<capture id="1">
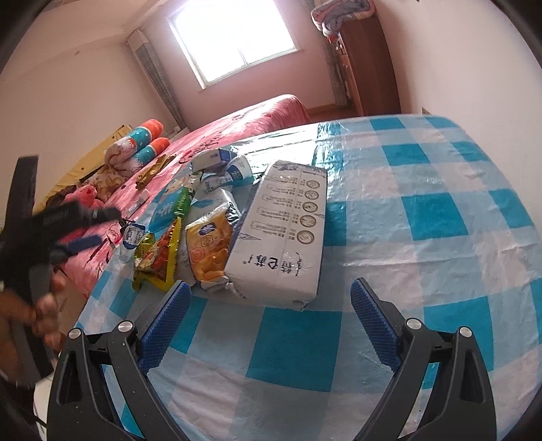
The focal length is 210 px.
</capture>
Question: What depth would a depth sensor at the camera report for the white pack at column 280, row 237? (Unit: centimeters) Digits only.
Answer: 12.8

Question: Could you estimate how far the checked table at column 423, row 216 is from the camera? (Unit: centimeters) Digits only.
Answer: 14.7

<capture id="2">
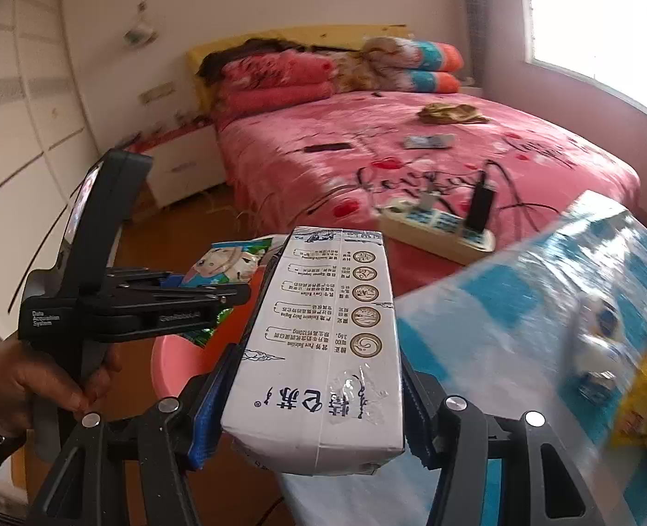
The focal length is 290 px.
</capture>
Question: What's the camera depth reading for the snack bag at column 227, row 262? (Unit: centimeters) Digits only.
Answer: 22.6

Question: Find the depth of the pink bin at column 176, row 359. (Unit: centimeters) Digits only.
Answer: 27.6

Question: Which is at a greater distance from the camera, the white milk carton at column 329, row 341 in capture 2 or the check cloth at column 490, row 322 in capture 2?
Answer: check cloth

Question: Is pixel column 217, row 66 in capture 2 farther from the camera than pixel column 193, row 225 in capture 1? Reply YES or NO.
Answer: YES

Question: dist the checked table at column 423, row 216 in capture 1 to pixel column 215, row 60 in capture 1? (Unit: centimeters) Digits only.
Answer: 309.4

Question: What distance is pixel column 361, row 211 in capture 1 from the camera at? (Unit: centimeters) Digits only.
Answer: 17.9

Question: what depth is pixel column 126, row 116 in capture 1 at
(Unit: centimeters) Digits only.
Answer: 201.9

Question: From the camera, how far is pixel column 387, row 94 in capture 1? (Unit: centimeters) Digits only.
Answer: 110.7

